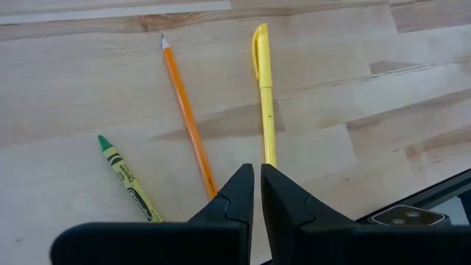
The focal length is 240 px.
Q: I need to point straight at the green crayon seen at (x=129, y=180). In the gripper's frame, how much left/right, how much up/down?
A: left 9.0 cm, then down 3.8 cm
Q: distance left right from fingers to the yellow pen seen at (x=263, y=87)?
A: right 1.3 cm
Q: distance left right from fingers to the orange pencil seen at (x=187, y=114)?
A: left 5.2 cm
